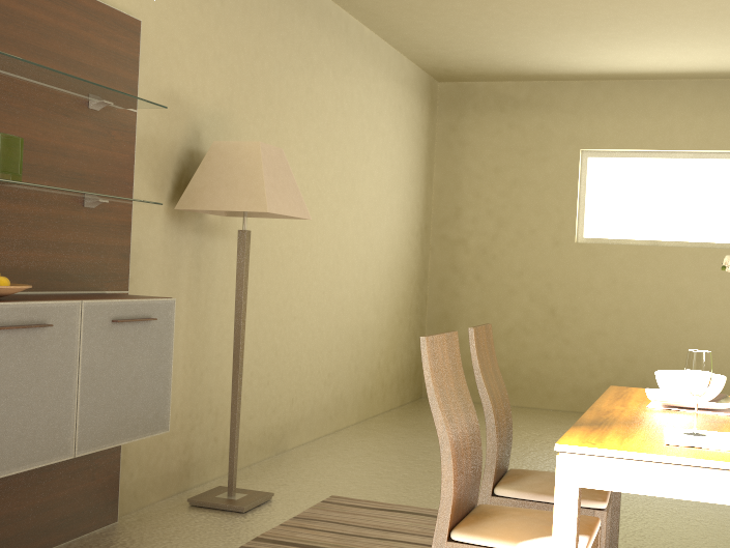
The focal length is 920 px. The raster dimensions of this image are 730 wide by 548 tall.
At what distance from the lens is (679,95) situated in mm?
7898

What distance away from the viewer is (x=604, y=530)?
3.00 metres

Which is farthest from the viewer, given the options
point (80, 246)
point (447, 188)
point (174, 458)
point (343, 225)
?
point (447, 188)

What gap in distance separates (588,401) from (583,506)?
528 centimetres

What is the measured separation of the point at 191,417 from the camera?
4.83 m

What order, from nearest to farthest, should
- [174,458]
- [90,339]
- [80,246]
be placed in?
[90,339]
[80,246]
[174,458]

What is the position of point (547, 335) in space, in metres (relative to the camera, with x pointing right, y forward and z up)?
(1.66, 8.28, -0.56)

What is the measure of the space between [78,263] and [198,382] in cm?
122

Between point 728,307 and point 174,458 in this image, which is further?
point 728,307

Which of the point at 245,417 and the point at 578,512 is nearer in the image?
the point at 578,512

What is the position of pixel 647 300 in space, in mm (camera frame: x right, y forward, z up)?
(2494, 7967, -237)

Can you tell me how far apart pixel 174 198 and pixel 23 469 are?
1.80 m

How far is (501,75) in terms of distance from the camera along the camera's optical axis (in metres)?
8.20

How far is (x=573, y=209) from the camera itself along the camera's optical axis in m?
8.21

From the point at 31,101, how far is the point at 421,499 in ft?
8.92

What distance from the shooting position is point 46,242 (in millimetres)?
3682

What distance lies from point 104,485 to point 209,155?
1606mm

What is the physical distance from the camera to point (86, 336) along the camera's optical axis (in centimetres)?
339

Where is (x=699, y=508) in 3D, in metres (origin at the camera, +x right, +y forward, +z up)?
(1.81, 4.86, -1.27)

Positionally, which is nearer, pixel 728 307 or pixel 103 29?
pixel 103 29

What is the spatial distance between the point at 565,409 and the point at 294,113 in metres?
3.99

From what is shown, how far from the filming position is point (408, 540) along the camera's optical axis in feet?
13.3

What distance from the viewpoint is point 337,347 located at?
21.8 feet
